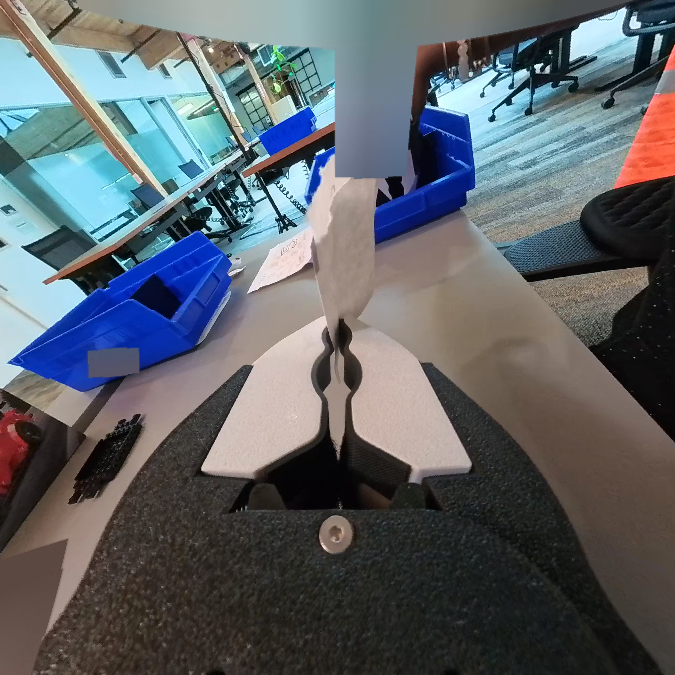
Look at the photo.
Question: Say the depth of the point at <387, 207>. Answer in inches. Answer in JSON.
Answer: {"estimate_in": 15}

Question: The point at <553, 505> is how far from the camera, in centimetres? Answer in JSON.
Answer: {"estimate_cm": 6}

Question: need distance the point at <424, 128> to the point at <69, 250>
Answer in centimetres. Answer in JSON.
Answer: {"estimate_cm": 316}

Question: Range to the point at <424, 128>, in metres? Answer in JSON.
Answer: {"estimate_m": 0.48}

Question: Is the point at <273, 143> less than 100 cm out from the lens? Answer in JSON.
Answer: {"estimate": false}

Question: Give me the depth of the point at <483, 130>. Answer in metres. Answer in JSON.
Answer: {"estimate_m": 2.74}

